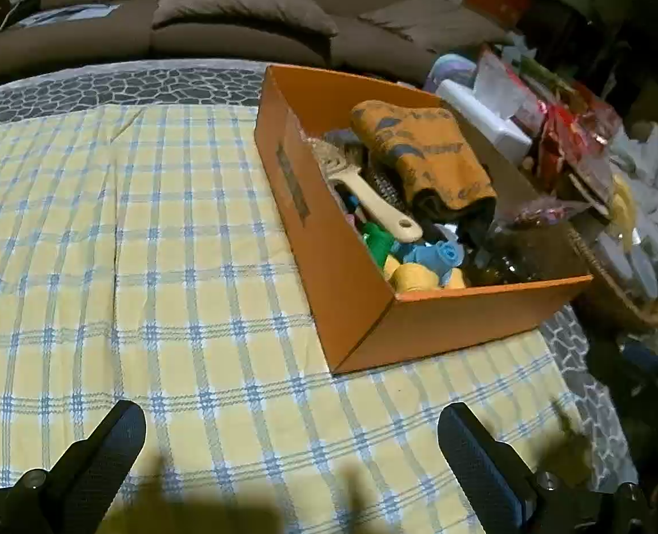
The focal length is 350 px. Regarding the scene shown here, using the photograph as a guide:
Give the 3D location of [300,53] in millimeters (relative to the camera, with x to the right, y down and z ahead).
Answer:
(-69, -667, 957)

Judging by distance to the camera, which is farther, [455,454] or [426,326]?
[426,326]

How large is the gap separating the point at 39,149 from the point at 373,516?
1.528 feet

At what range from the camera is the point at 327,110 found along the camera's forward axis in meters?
0.389

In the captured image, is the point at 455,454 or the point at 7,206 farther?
the point at 7,206

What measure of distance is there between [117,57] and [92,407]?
40.73 inches

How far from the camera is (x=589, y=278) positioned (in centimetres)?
25.6

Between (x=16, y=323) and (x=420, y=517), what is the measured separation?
29.9cm

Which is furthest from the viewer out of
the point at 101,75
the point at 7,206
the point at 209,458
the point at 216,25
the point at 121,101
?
the point at 216,25

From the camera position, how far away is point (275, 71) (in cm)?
33.2

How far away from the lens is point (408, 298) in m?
0.164

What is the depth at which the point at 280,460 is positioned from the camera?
0.595ft

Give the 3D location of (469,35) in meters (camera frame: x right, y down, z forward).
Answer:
(0.614, -0.990, 1.178)

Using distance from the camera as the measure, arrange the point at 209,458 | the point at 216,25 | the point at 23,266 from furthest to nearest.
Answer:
the point at 216,25
the point at 23,266
the point at 209,458

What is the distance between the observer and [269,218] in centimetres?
30.7

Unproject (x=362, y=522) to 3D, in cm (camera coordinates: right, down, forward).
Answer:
(2.4, 14.8, 16.7)

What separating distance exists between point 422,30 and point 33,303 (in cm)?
155.9

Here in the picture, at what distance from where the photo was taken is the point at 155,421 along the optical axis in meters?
0.171

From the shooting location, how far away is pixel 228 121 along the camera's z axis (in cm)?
39.9

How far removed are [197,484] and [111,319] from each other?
0.392 ft

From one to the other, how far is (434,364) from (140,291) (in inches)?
8.87

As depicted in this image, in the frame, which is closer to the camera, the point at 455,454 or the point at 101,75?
the point at 455,454

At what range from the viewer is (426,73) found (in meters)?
1.182
